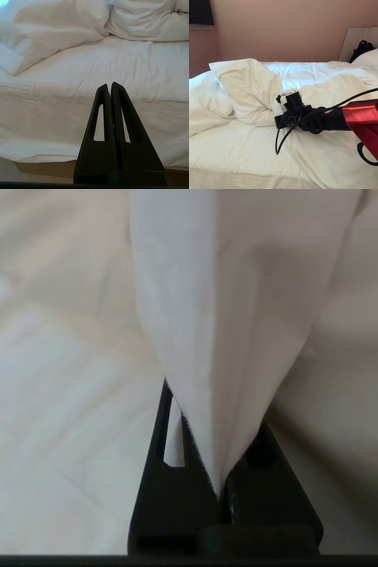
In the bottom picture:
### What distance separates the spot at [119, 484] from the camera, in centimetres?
Roughly 18.6 centimetres.

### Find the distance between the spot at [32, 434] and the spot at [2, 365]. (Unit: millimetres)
Roughly 51 millimetres.

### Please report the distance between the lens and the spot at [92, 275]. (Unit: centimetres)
Roughly 23.1 centimetres.

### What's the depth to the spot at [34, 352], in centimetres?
Roughly 21.5 centimetres.

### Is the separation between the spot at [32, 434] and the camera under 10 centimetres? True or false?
False.

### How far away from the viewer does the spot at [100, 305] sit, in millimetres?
Roughly 224 millimetres.

